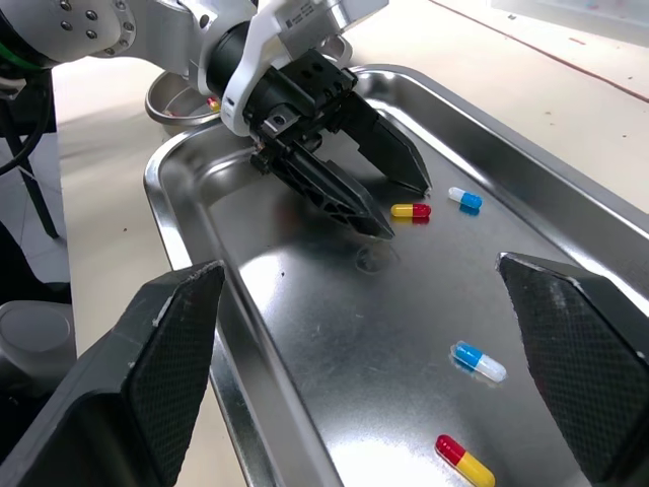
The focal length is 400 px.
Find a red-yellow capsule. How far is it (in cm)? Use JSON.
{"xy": [418, 210], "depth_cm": 22.9}
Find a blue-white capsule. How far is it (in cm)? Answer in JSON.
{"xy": [464, 354], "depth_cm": 17.2}
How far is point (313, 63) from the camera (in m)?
0.224
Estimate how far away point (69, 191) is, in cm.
28.9
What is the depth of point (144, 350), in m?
0.061
